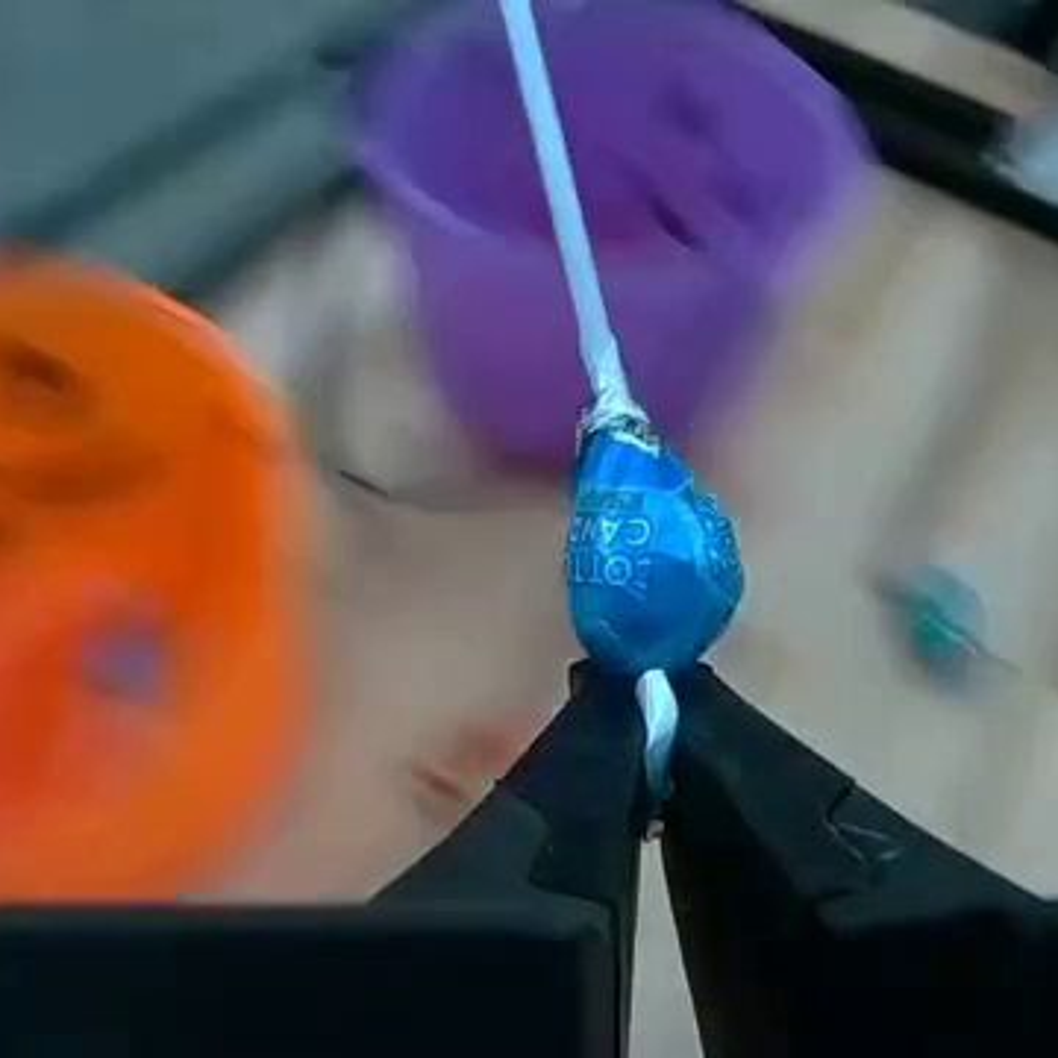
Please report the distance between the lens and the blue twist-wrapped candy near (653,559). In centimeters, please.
around 9.9 centimeters
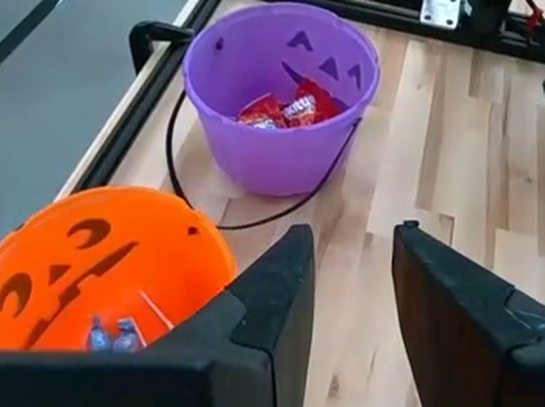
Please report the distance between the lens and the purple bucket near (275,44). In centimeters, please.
around 54.6 centimeters
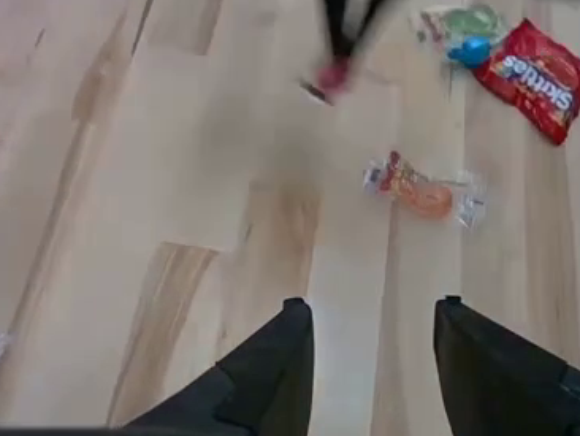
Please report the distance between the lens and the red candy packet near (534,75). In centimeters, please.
around 36.1 centimeters
